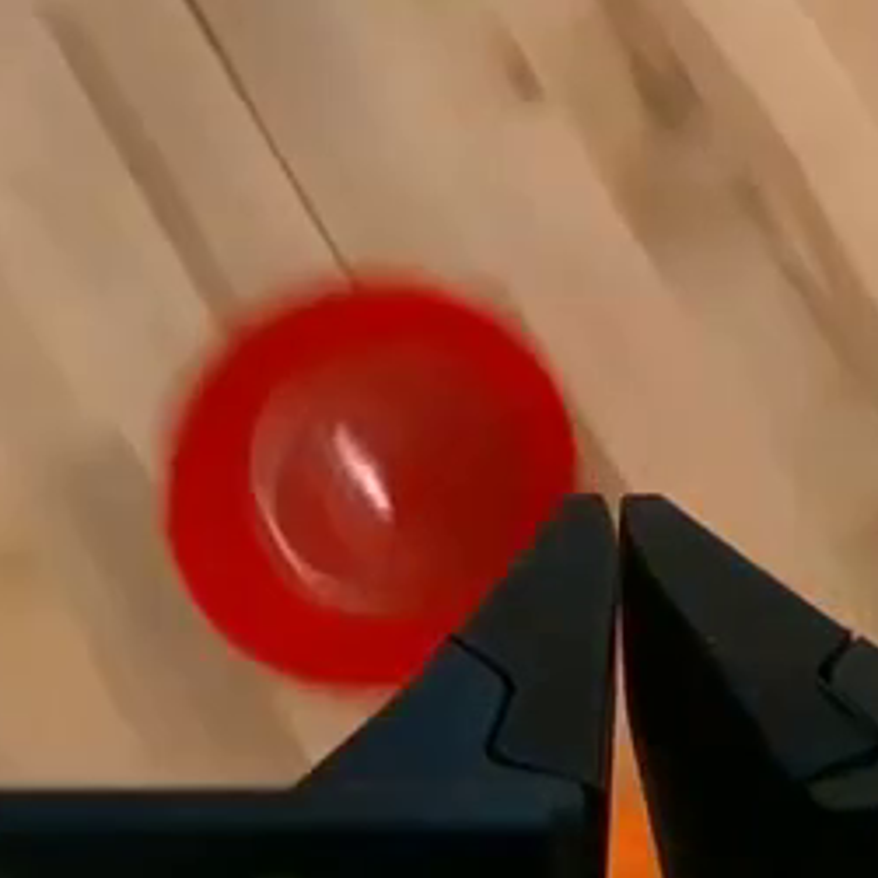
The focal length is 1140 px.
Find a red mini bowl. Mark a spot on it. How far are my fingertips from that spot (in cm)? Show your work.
Where the fingertips would meet: at (639, 554), depth ≈ 10.9 cm
Red mini bowl: at (369, 484), depth ≈ 36.4 cm
Ahead = object depth − fingertip depth = 36.4 − 10.9 = 25.5 cm
Right of the fingertips ≈ -6.1 cm
Down from the fingertips ≈ 2.1 cm
Total distance = √(ahead² + right² + down²) = √(25.5² + (-6.1)² + 2.1²) = 26.3 cm
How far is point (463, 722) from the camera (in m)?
0.065
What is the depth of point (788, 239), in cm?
37.3
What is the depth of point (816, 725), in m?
0.065
